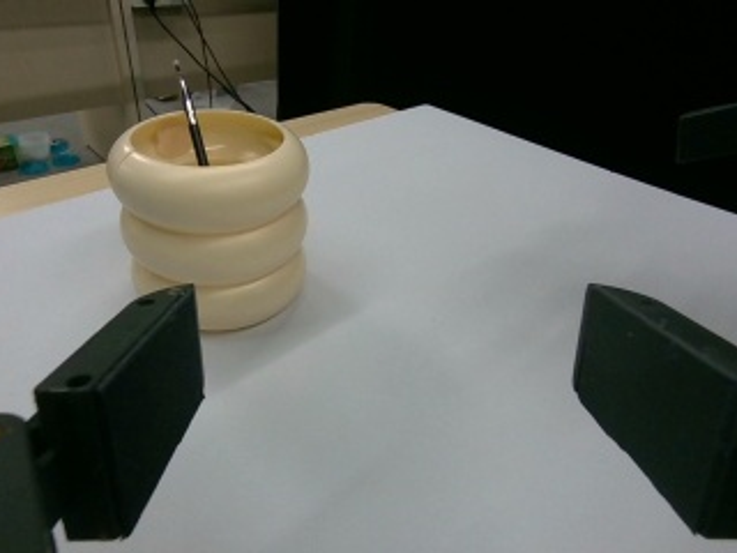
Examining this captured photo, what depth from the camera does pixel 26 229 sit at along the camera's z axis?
0.347 meters

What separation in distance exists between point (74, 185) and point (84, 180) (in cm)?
1.2

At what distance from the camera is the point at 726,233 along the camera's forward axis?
0.443m

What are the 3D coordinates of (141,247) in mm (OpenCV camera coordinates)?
(-115, -15, 249)

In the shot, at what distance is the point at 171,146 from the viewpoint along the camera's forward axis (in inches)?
11.56

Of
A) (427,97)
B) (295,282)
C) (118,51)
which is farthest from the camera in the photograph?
(118,51)

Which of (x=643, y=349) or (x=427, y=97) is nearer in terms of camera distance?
(x=643, y=349)

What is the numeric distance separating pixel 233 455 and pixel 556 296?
23.6 centimetres

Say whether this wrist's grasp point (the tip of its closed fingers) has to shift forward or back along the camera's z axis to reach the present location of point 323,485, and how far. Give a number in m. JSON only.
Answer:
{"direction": "forward", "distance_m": 0.101}

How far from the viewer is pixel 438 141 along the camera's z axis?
0.561 metres

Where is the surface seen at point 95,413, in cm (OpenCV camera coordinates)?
(-3.4, 1.7, 6.1)

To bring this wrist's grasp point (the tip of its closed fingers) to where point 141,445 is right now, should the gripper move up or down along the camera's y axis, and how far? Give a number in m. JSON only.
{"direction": "down", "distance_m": 0.017}

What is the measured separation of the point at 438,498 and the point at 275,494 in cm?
7.0

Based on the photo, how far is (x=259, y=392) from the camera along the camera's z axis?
250 millimetres

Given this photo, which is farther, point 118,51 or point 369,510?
point 118,51

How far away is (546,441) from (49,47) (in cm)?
162.8

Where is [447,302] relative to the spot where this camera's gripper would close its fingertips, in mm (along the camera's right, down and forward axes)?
(46, 10, 214)

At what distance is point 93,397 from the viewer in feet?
0.198

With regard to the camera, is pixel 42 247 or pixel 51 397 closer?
pixel 51 397

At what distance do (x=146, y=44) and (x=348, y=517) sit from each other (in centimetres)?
167.3

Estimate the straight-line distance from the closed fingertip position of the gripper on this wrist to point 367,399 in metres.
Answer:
0.152

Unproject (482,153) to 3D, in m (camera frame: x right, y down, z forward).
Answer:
(0.123, -0.133, 0.544)

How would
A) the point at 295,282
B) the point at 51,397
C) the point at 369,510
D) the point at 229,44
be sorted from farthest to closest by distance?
1. the point at 229,44
2. the point at 295,282
3. the point at 369,510
4. the point at 51,397

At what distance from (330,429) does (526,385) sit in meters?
0.111

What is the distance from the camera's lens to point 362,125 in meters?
0.580

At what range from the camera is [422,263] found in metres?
0.361

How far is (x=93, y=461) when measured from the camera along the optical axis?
0.063 m
